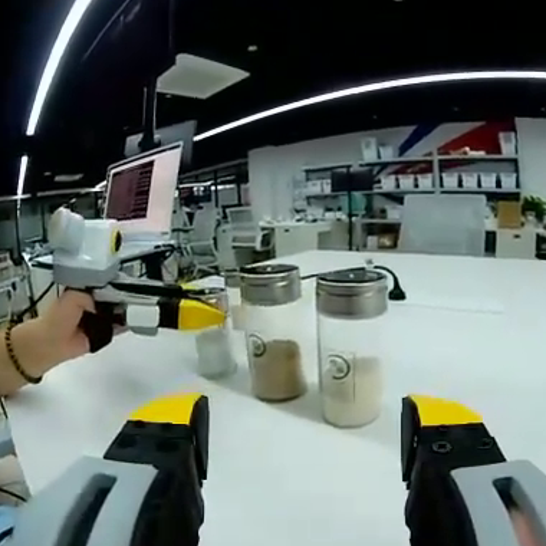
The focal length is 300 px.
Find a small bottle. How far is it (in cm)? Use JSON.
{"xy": [349, 295], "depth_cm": 20.5}
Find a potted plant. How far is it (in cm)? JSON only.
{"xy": [535, 209], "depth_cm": 236.3}
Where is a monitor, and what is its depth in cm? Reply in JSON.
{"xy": [142, 180], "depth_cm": 69.4}
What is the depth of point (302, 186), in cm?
561.2
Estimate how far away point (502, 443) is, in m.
0.17
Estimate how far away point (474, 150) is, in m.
4.25
